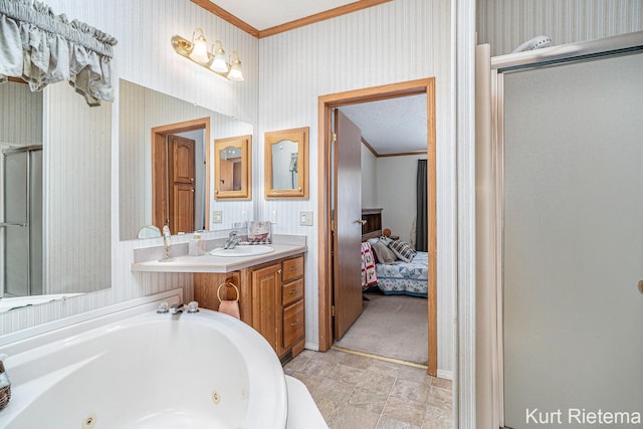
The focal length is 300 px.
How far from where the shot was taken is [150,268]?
5.45 feet

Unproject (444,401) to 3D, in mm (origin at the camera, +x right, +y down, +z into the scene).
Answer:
(742, 1127, 1801)

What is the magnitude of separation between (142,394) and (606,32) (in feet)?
9.94

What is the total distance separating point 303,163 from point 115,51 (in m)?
1.37

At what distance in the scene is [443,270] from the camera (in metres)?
2.05

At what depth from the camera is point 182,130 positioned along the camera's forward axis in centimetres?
205

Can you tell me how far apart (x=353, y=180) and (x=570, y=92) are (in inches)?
75.7

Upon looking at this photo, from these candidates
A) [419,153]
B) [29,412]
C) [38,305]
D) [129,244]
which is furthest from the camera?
[419,153]

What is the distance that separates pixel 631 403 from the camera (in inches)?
47.1

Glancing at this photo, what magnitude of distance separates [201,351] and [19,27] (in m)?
1.64

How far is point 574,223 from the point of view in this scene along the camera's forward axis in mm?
1254

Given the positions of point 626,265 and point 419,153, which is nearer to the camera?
point 626,265

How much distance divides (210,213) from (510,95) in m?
2.02

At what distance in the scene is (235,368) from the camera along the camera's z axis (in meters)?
1.33

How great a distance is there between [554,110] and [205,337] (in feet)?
6.33

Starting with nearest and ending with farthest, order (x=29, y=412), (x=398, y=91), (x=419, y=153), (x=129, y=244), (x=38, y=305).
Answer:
(x=29, y=412) < (x=38, y=305) < (x=129, y=244) < (x=398, y=91) < (x=419, y=153)

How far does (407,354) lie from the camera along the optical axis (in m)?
2.37

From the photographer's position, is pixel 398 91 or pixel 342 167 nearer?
pixel 398 91

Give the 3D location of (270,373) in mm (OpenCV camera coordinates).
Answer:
(-187, 585, 1101)

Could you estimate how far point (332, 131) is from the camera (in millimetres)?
2531

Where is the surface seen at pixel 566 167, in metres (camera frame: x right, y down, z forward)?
(1.04, -0.20, 1.27)

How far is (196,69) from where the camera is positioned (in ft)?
6.93

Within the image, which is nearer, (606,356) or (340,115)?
(606,356)
